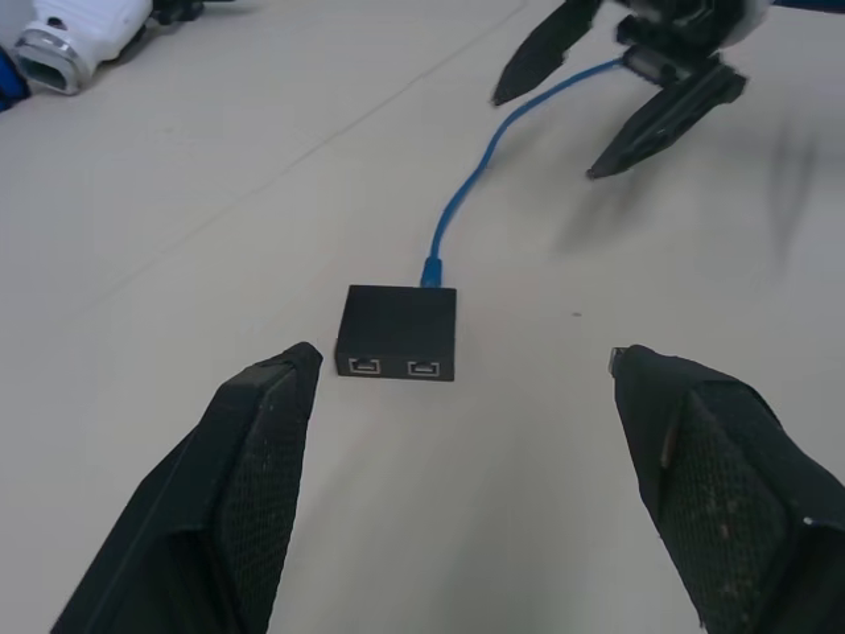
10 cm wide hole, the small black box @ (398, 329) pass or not yes
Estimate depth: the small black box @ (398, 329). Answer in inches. 9.5
